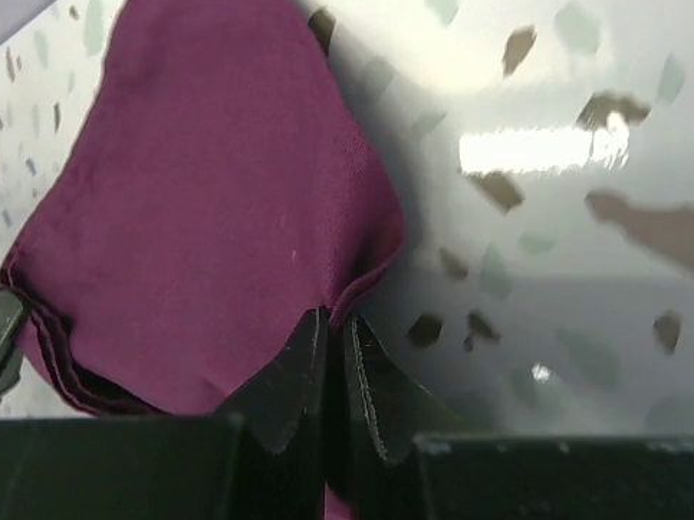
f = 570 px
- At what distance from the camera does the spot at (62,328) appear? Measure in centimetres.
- It's roughly 26.9 cm from the lens.
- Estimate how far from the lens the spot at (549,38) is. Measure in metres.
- The spot at (549,38) sits about 0.119 m away.
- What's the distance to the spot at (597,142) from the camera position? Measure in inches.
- I'd say 4.6 in.
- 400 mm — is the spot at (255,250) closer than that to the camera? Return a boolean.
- True
